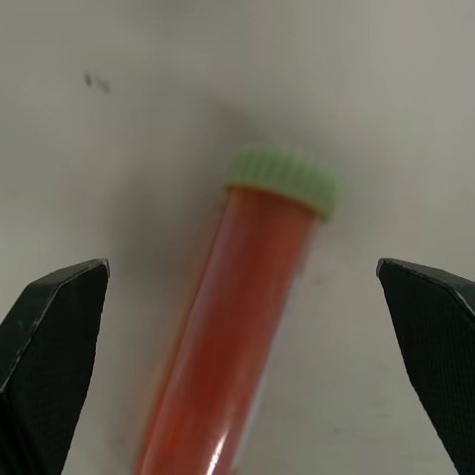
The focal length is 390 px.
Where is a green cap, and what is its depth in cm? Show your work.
Location: (274, 170)
Edge pixels: (232, 160), (334, 195)
Size in the image = sqrt((334 - 232)**2 + (195 - 160)**2) = 108 px
Actual size ~ 3.6 cm
Distance from the camera = focal length * actual size / size in the image = 390 * 3.6 / 108 = 13.0 cm
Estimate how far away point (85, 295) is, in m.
0.084
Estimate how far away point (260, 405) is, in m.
0.126
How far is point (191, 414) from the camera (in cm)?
11.6
